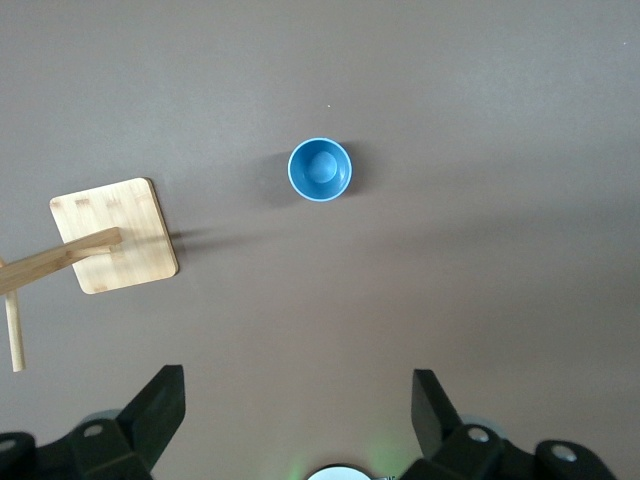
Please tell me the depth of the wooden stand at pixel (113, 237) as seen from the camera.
57.4 cm

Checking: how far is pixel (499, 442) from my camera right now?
10.4 cm

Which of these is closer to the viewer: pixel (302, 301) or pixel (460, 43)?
pixel (460, 43)

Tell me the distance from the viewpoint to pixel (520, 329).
64.2 cm

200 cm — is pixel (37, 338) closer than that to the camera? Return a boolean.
true

